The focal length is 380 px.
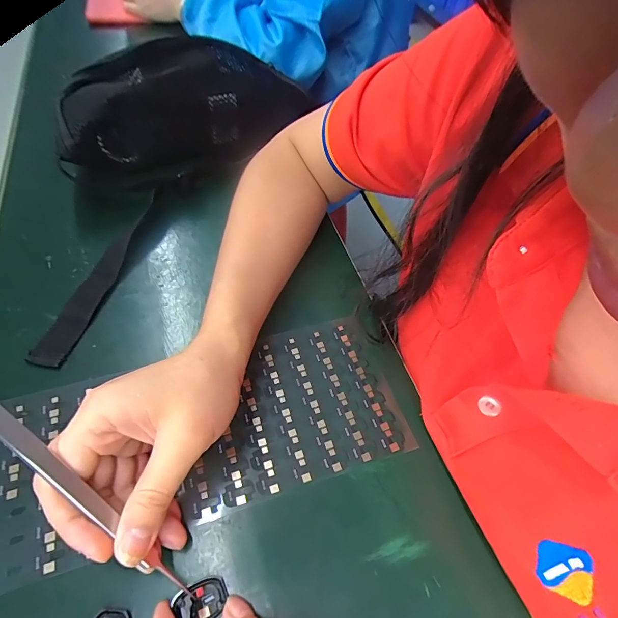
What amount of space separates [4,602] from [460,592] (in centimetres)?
24.2

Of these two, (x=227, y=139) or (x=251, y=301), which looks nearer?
(x=251, y=301)

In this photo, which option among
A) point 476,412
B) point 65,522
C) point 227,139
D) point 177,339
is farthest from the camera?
point 227,139

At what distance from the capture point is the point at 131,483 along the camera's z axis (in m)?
0.21

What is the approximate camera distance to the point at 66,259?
1.111ft

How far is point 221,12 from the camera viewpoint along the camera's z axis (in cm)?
55.7

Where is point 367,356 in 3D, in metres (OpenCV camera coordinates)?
(0.046, 0.037, 0.299)

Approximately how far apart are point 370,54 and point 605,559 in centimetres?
75.3

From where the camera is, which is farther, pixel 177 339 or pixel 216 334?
pixel 177 339

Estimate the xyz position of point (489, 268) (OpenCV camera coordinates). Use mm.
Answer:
(84, -19, 178)

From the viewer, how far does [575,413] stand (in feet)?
0.51

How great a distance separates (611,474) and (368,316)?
197 mm

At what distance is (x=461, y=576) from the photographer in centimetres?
21.9

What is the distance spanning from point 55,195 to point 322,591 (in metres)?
0.38

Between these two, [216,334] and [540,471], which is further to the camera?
[216,334]

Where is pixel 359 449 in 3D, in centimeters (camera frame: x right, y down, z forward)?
(3.4, 9.3, 25.6)

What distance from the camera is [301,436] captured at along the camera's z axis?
259 millimetres

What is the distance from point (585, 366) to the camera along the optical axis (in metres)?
0.18

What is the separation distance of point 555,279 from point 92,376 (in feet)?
0.94

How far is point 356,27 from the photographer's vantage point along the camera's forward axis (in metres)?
0.61

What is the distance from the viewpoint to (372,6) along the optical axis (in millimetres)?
603

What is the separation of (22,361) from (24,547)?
0.395 ft

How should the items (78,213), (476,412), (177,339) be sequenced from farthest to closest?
(78,213), (177,339), (476,412)
